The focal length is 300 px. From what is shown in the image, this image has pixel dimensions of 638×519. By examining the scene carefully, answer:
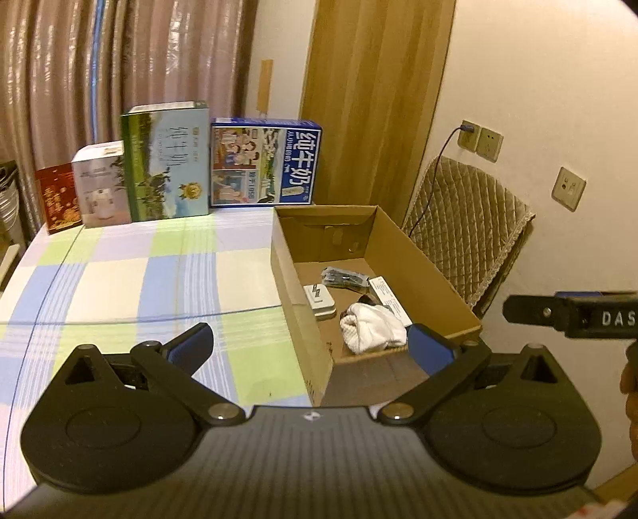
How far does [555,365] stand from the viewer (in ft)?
0.212

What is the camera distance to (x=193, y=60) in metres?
1.178

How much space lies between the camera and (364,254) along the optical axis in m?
0.645

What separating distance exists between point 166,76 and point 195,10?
37.5 cm

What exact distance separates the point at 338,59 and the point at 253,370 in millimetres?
789

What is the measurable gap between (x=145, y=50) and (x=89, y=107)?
394 mm

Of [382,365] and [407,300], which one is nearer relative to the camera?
[382,365]

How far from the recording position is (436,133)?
943mm

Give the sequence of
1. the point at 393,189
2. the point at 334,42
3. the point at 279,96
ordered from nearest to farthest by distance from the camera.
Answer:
the point at 334,42 < the point at 279,96 < the point at 393,189

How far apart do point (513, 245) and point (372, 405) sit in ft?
1.979

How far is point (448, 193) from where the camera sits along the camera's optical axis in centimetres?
86.9

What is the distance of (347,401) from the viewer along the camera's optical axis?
0.328m

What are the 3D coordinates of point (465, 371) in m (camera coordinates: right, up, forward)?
(0.044, -0.034, 0.073)

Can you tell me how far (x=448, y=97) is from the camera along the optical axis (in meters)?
0.853

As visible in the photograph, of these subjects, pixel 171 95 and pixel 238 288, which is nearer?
pixel 238 288

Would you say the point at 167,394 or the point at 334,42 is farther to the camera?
the point at 334,42

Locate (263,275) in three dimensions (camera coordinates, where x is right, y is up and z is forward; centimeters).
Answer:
(-9.2, -4.3, 56.7)

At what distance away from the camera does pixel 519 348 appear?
708mm

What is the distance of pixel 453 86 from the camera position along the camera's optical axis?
0.821 m

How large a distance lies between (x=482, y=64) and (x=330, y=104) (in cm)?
52.2

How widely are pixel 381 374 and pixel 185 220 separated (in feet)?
1.907

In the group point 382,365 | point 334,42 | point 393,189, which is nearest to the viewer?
point 382,365

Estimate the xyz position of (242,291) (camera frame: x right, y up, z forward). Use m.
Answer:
(-0.123, -0.069, 0.520)
